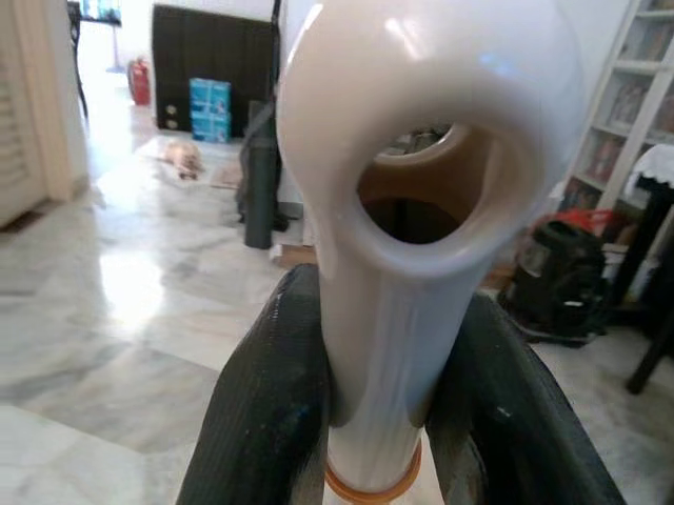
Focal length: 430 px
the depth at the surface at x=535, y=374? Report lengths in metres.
0.066m, roughly.
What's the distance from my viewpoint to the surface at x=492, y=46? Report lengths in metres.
I'd estimate 0.053m.
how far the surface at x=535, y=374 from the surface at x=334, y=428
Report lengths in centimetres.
About 3.6cm apart.
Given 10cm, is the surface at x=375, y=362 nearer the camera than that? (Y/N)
Y
